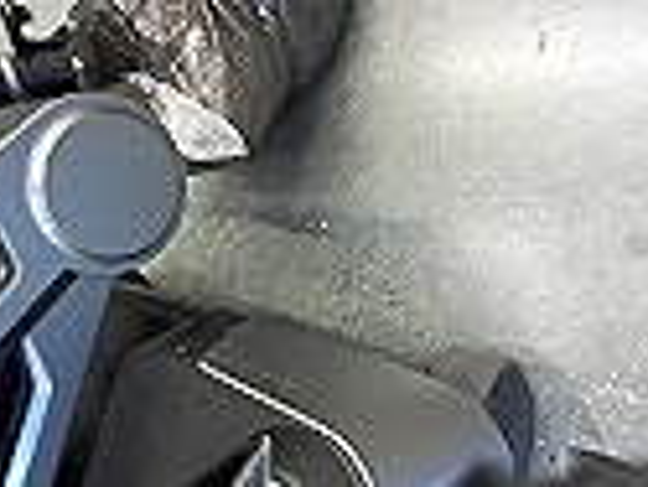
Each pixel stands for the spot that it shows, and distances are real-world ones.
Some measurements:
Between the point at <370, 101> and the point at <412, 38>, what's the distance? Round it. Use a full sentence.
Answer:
The segment joining the point at <370, 101> and the point at <412, 38> has a length of 9 centimeters.
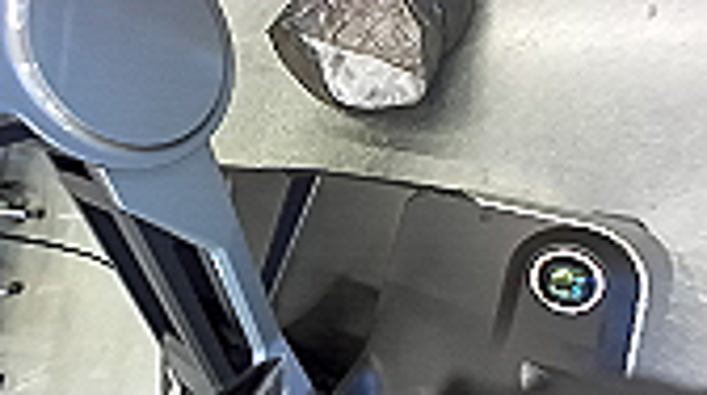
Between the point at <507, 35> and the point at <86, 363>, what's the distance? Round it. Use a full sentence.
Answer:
The segment joining the point at <507, 35> and the point at <86, 363> has a length of 182 centimeters.
